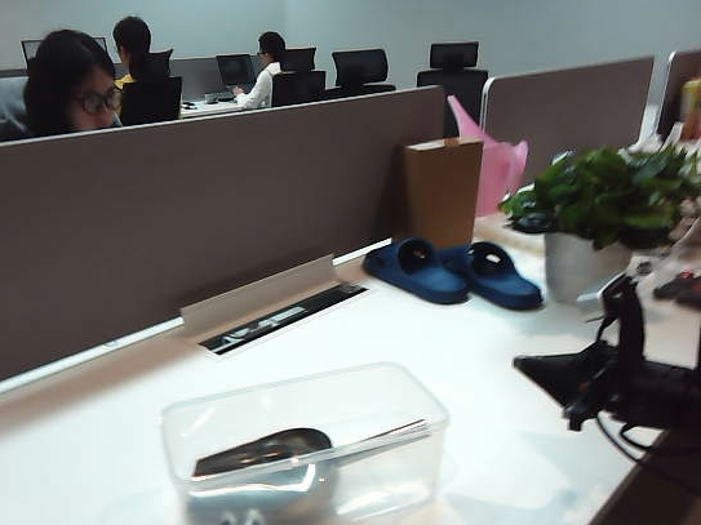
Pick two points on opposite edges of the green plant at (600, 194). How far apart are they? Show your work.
Real size ≈ 15.7 cm
Edges: (600, 150), (601, 247)
Apparent size = √((601 - 600)² + (247 - 150)²) = 97 px
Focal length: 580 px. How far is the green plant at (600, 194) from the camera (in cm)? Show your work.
Distance = focal length · real size / apparent size = 580 · 15.7 / 97 = 93.9 cm
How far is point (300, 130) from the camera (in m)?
1.048
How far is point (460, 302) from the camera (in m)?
1.070
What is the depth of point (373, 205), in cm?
126.6
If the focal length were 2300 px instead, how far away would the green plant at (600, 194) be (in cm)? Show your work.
Distance = focal length · real size / apparent size = 2300 · 15.7 / 97 = 372.3 cm
